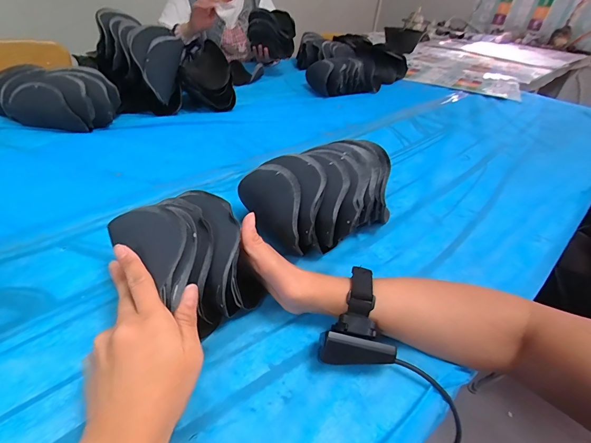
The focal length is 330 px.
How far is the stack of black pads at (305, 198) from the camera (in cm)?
47.3
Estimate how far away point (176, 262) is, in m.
0.307
